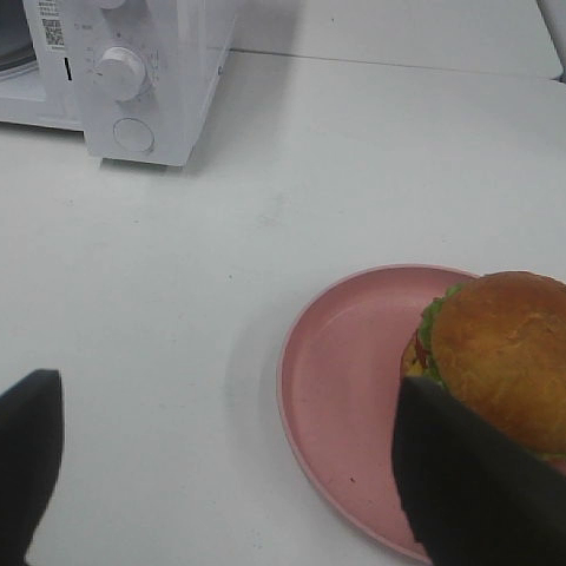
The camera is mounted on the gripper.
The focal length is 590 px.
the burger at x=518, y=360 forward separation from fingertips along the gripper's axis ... 0.169m
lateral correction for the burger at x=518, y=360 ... Right by 0.152m
